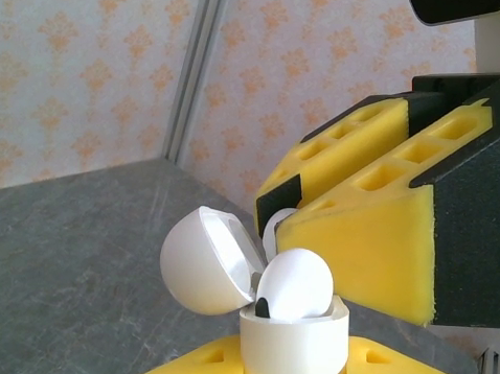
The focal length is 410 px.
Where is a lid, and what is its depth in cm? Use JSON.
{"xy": [212, 262], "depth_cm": 7.1}
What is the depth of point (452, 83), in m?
0.142
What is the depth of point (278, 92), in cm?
76.3
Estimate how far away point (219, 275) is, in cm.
7.2
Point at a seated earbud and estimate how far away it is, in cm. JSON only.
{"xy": [296, 286], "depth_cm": 7.5}
